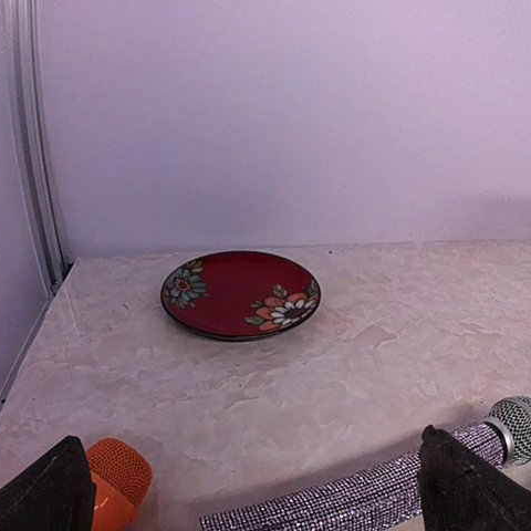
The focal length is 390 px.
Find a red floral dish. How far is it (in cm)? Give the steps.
Position in the image: (232, 295)
Edges: (160, 295), (320, 295)
Size in pixels = 320 - 160 = 160 px
True size ~ 15.8 cm
Distance = focal length * true size / size in pixels = 390 * 15.8 / 160 = 38.5 cm
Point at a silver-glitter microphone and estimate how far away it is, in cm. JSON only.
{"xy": [375, 498], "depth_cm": 17.4}
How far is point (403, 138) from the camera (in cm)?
46.3
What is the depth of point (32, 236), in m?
0.431
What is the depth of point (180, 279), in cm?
41.8
